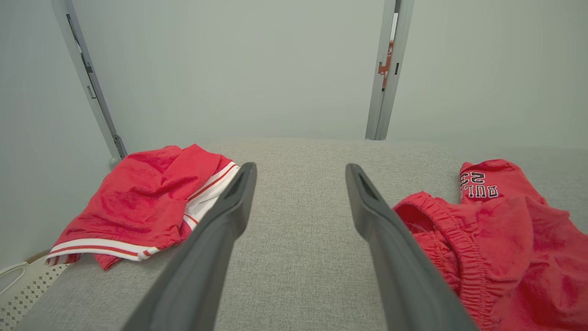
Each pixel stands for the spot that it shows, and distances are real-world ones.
d(the spot at pixel x=339, y=264, the spot at pixel x=366, y=131): 640 mm
d(the spot at pixel x=114, y=180, the spot at pixel x=308, y=19): 630 mm
d(the spot at pixel x=307, y=37, the spot at pixel x=315, y=69): 96 mm
the spot at pixel x=315, y=69 distance from viewpoint: 708 mm
viewer distance to the spot at pixel x=308, y=19: 646 mm
